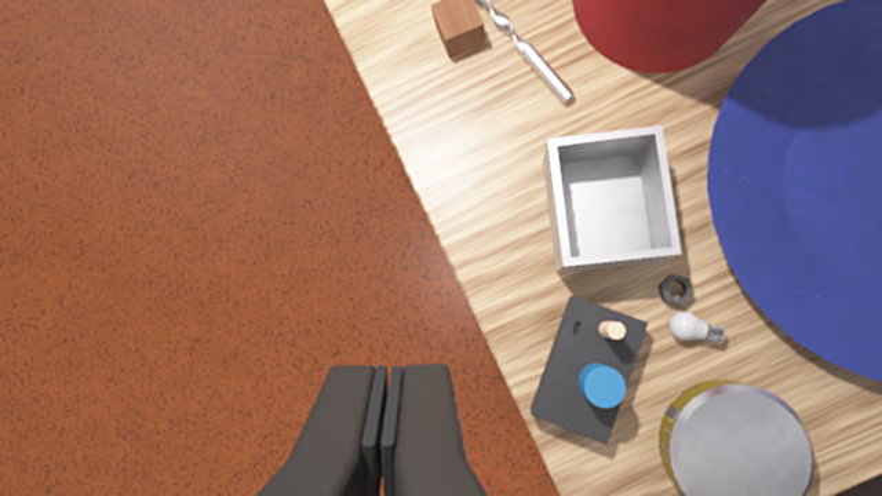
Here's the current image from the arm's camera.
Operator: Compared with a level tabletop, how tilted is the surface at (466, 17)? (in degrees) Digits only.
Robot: 0
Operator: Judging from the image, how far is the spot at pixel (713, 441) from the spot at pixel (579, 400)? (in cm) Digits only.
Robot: 8.2
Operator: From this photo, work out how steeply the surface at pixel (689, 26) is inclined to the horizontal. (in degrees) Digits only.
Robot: 88
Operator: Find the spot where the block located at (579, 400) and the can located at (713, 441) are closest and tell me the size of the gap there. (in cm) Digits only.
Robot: 3.3
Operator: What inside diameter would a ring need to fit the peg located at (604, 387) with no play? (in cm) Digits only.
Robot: 2.4
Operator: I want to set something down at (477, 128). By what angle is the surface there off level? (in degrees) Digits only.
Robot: 0
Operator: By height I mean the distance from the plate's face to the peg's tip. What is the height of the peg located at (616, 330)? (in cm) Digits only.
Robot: 3.2
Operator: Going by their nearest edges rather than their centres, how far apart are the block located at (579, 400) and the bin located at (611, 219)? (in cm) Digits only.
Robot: 1.8
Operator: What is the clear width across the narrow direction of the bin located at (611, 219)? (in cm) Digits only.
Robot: 6.2
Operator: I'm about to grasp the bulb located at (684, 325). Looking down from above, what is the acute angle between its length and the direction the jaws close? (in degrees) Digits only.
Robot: 16
